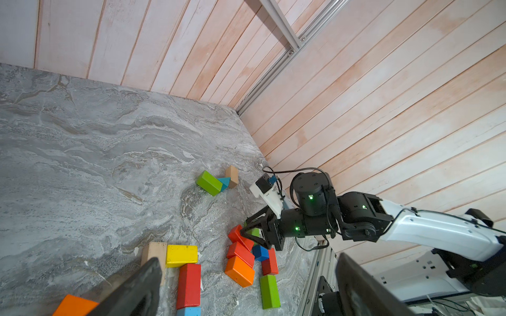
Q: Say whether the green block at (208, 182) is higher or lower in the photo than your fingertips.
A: higher
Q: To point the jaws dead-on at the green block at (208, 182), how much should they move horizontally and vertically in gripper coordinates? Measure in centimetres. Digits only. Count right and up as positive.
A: -10.1, -15.8
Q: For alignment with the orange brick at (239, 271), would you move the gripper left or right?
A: left
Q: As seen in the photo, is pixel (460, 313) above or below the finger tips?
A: below
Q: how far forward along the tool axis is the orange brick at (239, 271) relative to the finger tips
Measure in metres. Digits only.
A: 0.173
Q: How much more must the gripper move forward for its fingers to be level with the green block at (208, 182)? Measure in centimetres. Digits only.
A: 31.3
